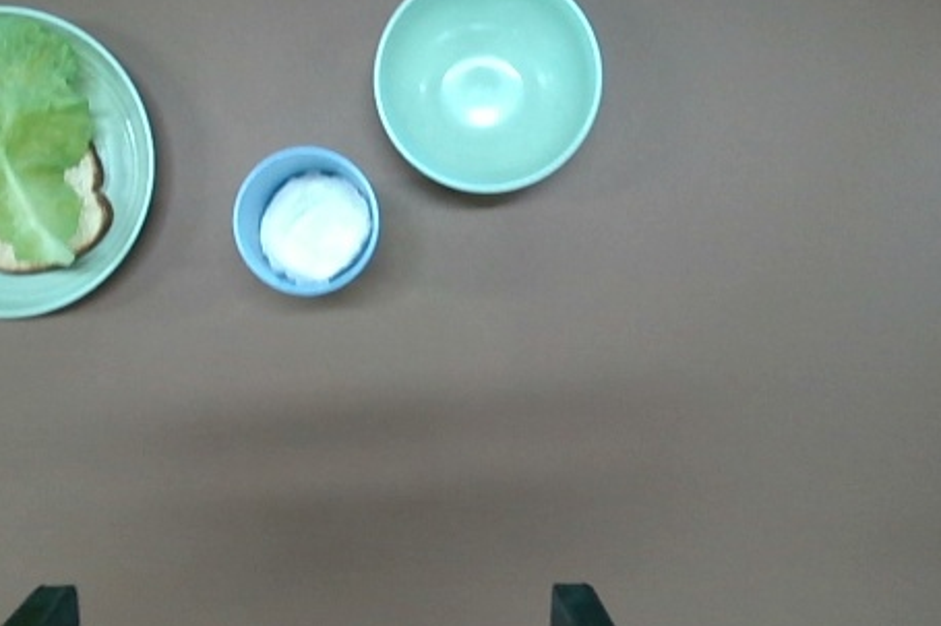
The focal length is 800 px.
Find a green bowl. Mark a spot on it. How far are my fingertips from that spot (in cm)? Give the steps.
Where the fingertips would meet: at (318, 602), depth ≈ 16.4 cm
Green bowl: at (489, 54), depth ≈ 51.0 cm
Forward = object depth - fingertip depth = 51.0 - 16.4 = 34.6 cm
Right of the fingertips ≈ 8.7 cm
Down from the fingertips ≈ -21.9 cm
Straight-line distance = √(forward² + right² + down²) = √(34.6² + 8.7² + (-21.9)²) = 41.9 cm
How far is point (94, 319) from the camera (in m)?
0.543
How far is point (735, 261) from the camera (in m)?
0.528
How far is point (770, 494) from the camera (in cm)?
53.5
